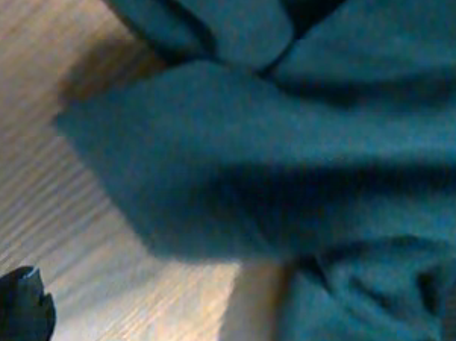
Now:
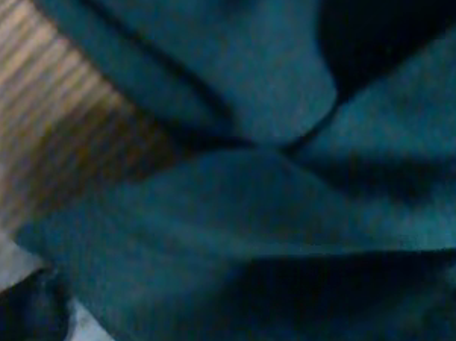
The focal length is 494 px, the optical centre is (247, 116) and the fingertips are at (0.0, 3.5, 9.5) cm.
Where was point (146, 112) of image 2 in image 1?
[152, 47]
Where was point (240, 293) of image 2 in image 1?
[212, 177]
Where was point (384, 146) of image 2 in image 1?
[327, 70]
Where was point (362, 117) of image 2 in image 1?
[311, 48]
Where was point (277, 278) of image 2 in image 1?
[241, 167]
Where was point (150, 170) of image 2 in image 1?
[155, 73]
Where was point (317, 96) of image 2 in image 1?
[278, 33]
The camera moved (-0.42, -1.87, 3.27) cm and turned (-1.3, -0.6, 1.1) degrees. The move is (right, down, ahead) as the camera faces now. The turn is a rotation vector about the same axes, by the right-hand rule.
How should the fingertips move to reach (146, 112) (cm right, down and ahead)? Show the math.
Match in image 1: (152, 47)
Lens distortion: small
Without the rotation = (152, 47) rotated by (1.3, 0.6, -1.1) degrees = (156, 37)
Disparity in y = 37 − 112 = -75 px
Pixels from centre = 37 − 116 = -79 px
Depth = (focal length × move down − pixels from centre × move ahead) / disparity = (494 × (-1.87) − (-79) × 3.27) / (-75) = (-923.78 − (-258.33)) / (-75) = -665.45 / (-75) = 8.9 cm
Right of the camera = (x − centre x) × depth / focal length = (146 − 247) × 8.9 / 494 = -1.8 cm
Down from the camera = (y − centre y) × depth / focal length = (112 − 116) × 8.9 / 494 = -0.1 cm
Offset = (right, down, depth) − fingertips = (-1.8, -0.1, 8.9) − (0.0, 3.5, 9.5) = (-1.8, -3.6, -0.6) cm
Between the fingers? no
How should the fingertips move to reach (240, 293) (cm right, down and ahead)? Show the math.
Match in image 1: (212, 177)
Lens distortion: small
Without the rotation = (212, 177) rotated by (1.3, 0.6, -1.1) degrees = (218, 166)
Disparity in y = 166 − 293 = -127 px
Pixels from centre = 166 − 116 = 50 px
Depth = (focal length × move down − pixels from centre × move ahead) / disparity = (494 × (-1.87) − 50 × 3.27) / (-127) = (-923.78 − 163.5) / (-127) = -1087.28 / (-127) = 8.6 cm
Right of the camera = (x − centre x) × depth / focal length = (240 − 247) × 8.6 / 494 = -0.1 cm
Down from the camera = (y − centre y) × depth / focal length = (293 − 116) × 8.6 / 494 = 3.1 cm
Offset = (right, down, depth) − fingertips = (-0.1, 3.1, 8.6) − (0.0, 3.5, 9.5) = (-0.1, -0.4, -0.9) cm
Between the fingers? yes
